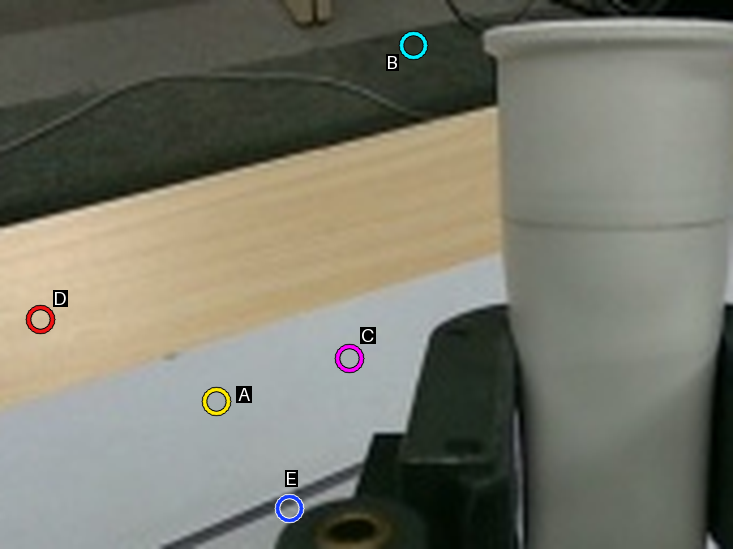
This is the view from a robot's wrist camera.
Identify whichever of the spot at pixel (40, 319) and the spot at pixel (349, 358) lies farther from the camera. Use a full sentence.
Out of the spot at pixel (40, 319) and the spot at pixel (349, 358), the one further from the camera is the spot at pixel (40, 319).
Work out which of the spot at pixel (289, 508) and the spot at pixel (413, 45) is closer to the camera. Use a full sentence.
Weighing the spot at pixel (289, 508) against the spot at pixel (413, 45) for camera distance, the nearer is the spot at pixel (289, 508).
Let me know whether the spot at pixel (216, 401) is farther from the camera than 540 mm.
No.
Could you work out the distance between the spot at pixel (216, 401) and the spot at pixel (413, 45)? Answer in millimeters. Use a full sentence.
Between the spot at pixel (216, 401) and the spot at pixel (413, 45), the distance is 1452 mm.
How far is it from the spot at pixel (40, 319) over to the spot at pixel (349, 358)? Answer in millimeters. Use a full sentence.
Measured point to point, the spot at pixel (40, 319) and the spot at pixel (349, 358) are 107 mm apart.
